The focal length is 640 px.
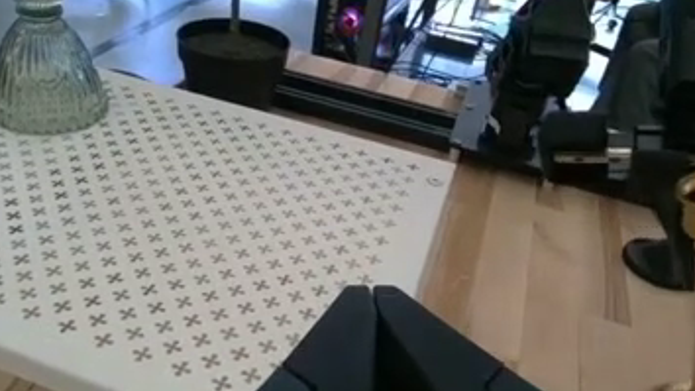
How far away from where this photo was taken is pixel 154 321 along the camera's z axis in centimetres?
24.6

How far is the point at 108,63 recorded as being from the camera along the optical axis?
2928 mm

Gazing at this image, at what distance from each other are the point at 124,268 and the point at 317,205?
106mm

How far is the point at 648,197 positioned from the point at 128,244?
297 mm

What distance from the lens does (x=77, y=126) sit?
35.9 cm

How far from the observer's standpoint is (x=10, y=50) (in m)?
0.35

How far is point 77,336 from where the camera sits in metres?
0.23

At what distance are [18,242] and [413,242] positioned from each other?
0.604ft

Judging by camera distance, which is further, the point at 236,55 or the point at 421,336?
the point at 236,55

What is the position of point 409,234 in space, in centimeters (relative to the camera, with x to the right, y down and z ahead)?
(3.1, 2.0, 32.5)

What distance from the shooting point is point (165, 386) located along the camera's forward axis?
0.22 m

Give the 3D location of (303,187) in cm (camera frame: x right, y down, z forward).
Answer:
(-2.5, -0.4, 34.7)

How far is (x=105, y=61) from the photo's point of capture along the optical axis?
115.76 inches

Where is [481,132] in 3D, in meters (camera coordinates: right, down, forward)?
(0.156, -0.073, 0.752)

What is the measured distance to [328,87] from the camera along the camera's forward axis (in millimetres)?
834

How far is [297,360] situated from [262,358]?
0.17 m

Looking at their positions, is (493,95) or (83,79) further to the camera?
(493,95)

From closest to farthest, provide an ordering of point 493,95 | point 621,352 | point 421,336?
point 421,336
point 621,352
point 493,95

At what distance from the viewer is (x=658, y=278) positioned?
60.0 centimetres

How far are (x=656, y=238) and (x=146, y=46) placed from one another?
294.7 cm

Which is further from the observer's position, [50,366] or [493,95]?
[493,95]

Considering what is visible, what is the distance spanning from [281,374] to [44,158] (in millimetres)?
306

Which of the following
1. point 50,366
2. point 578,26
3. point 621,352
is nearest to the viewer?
point 50,366
